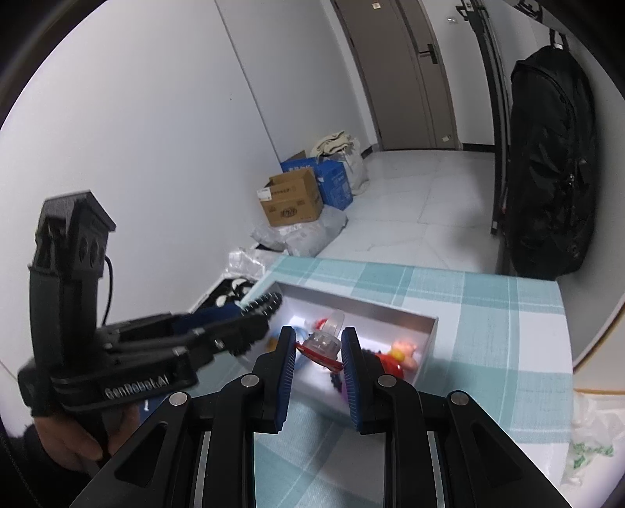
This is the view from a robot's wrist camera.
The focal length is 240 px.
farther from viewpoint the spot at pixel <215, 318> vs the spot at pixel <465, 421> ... The spot at pixel <215, 318>
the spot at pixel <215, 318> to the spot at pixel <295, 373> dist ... 110 mm
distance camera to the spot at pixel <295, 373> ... 239 mm
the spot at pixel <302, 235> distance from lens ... 1102 mm
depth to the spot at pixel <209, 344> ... 121 mm
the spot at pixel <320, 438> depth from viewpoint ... 178 mm
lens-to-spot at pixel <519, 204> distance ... 323 mm
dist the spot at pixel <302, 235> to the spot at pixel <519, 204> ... 902 mm
